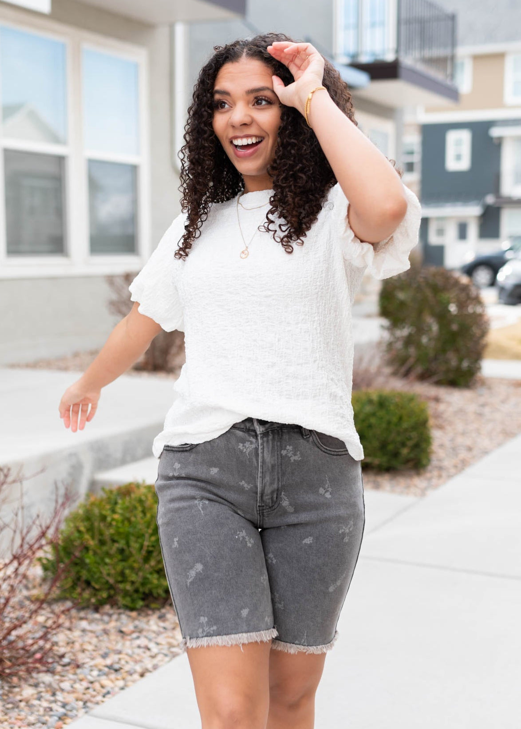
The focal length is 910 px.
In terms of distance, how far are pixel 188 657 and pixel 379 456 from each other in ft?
13.5

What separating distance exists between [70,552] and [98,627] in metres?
0.34

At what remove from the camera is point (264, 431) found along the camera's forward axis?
186cm

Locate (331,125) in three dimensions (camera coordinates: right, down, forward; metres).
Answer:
(0.14, -0.47, 1.79)

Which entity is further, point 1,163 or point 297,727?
point 1,163

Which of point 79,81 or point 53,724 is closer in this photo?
point 53,724

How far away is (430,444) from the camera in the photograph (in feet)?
19.6

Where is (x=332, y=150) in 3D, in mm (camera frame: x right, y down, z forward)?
(141, -419, 1775)

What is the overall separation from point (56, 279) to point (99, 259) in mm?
648

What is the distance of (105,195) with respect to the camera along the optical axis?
9.21 meters

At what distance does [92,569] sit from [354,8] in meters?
12.9

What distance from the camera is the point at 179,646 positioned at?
3414mm

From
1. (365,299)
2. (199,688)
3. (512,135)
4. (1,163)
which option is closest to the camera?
(199,688)

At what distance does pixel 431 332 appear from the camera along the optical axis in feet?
29.6

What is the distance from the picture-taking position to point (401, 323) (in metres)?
9.12

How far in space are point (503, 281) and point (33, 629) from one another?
17.2 metres

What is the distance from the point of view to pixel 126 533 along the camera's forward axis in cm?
363

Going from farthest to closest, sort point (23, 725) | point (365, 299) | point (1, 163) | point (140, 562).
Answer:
point (365, 299) → point (1, 163) → point (140, 562) → point (23, 725)

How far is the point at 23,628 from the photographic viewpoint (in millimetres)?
3455

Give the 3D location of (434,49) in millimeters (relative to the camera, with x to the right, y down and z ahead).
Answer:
(3170, -5726, 16531)

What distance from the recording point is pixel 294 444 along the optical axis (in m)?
1.88

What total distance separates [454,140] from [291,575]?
34.8 metres

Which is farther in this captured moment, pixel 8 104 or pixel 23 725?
pixel 8 104
